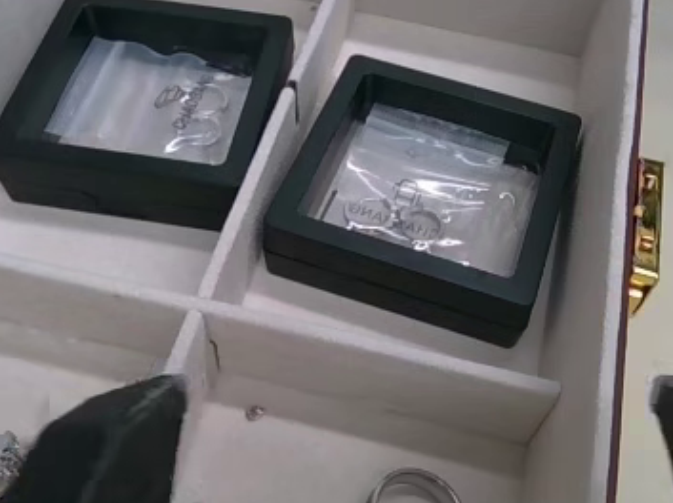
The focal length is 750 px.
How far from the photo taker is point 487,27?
253 millimetres

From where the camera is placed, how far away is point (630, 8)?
0.191 m

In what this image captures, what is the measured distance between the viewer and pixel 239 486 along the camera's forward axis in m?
0.162

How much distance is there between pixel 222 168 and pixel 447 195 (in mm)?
61

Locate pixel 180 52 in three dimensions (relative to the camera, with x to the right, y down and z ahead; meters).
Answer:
(-0.048, -0.061, 0.241)

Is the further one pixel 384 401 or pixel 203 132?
pixel 203 132

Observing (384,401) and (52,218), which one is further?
(52,218)

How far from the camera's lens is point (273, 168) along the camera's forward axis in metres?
0.200

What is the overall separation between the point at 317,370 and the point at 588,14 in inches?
5.91

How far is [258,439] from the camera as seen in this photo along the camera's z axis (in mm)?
169

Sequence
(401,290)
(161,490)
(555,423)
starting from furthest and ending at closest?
1. (401,290)
2. (555,423)
3. (161,490)

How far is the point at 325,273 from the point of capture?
0.634 feet

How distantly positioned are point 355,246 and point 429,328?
0.029 m

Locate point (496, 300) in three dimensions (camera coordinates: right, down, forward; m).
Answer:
(0.038, 0.012, 0.177)

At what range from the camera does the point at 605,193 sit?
0.537 ft

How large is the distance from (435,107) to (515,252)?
0.182ft

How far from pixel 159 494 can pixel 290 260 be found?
11.2 centimetres

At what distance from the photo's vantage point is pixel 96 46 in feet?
0.791

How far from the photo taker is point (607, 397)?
12.7 centimetres

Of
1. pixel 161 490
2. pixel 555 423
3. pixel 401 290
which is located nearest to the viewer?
pixel 161 490

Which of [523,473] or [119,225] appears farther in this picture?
[119,225]

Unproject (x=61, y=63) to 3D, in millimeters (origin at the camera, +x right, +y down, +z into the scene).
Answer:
(-80, -55, 229)
